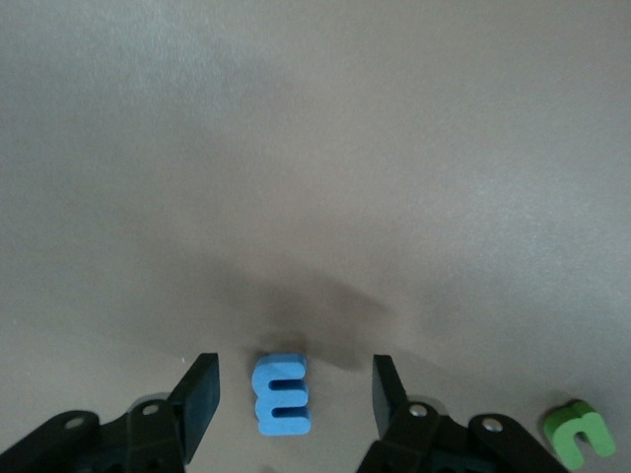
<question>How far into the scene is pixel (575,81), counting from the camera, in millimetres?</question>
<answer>144 mm.</answer>
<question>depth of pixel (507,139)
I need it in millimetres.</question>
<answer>Somewhere near 150 mm.</answer>
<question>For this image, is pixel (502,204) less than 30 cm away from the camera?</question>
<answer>yep</answer>
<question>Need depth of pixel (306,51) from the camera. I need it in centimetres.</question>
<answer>That's 14.6 cm.</answer>
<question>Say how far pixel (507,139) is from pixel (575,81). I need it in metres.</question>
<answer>The distance is about 0.032 m.</answer>
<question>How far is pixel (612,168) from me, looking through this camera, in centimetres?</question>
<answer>15.0 cm from the camera.</answer>
